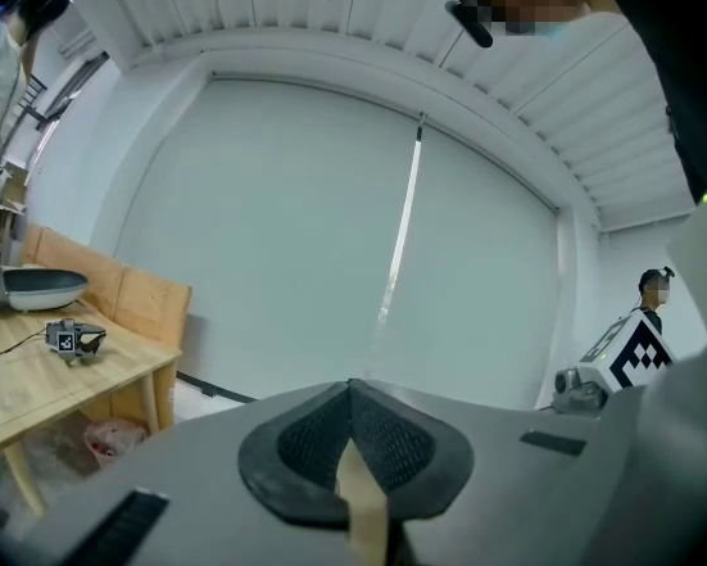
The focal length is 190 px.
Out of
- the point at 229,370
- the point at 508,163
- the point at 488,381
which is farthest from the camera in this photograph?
the point at 508,163

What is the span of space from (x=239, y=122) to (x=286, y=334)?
1.391 meters

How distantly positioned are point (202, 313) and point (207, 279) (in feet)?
0.611

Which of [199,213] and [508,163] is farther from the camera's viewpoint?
[508,163]

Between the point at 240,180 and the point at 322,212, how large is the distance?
52.1 cm

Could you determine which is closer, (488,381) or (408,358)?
(408,358)

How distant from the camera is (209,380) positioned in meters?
0.830

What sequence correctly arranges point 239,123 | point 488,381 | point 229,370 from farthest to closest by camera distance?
point 488,381
point 239,123
point 229,370

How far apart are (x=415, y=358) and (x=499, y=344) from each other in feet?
2.352

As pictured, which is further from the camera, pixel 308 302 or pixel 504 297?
pixel 504 297

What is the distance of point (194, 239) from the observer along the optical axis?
2.848ft

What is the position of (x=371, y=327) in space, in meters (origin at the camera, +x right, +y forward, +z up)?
(0.097, 1.017, -0.240)

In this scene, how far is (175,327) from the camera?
0.631 metres

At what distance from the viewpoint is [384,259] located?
1.059 meters

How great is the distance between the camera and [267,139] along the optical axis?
0.982 metres

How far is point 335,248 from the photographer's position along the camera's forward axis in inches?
39.81

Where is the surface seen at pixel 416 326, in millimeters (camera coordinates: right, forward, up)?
(359, 1067, -248)

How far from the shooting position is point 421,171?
3.803 ft

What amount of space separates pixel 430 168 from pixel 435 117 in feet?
1.719

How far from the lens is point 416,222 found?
3.666 ft

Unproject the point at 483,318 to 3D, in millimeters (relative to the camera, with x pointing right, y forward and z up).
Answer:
(874, 1167, -238)

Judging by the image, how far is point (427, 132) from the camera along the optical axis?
3.970ft

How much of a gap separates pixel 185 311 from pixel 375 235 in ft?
3.293
